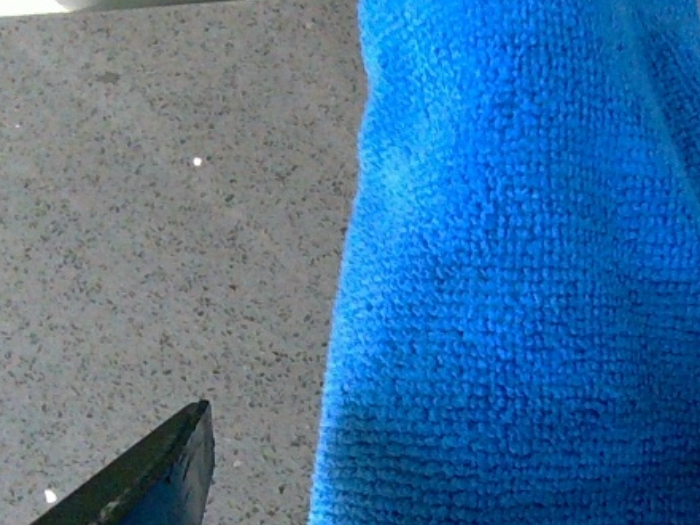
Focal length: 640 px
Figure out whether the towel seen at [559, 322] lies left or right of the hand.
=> Right.
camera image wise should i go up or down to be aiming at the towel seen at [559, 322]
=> Up.
